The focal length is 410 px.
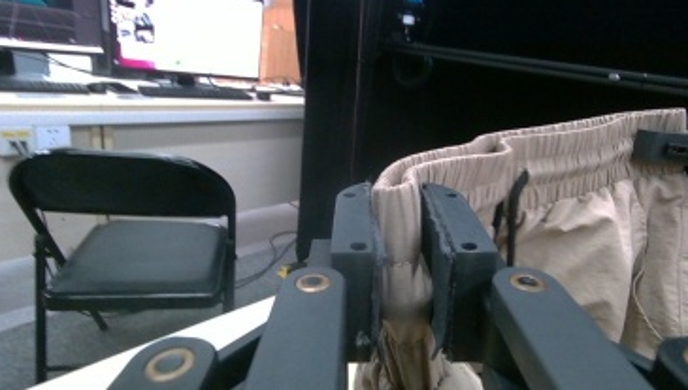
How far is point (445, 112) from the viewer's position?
60.10 inches

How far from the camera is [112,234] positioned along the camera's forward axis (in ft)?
3.908

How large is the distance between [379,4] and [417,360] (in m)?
1.568

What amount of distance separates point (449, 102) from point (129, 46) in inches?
49.43

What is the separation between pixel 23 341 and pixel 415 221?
1685 millimetres

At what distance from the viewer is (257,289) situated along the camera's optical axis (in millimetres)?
1772

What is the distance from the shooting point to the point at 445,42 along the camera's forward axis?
157.3 centimetres

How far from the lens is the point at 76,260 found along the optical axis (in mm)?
1055

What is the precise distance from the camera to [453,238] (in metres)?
0.081

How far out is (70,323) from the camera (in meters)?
1.423

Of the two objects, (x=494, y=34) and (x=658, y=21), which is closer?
(x=658, y=21)

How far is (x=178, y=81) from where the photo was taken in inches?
72.26

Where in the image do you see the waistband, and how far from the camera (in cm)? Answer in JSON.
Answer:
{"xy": [402, 249], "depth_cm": 9.6}

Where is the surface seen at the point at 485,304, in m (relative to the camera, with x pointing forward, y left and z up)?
(0.076, -0.027, -0.021)

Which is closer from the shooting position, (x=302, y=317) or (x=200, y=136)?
(x=302, y=317)

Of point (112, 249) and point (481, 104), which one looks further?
point (481, 104)

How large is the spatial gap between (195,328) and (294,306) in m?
0.539

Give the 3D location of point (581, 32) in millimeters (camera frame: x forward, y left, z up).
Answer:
(1167, -699, 477)
